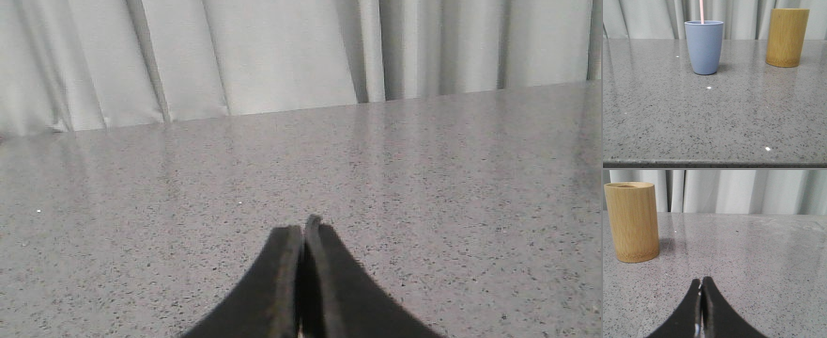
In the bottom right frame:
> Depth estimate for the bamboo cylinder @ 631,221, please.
30.9cm.
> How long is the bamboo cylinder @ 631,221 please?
15.0cm.
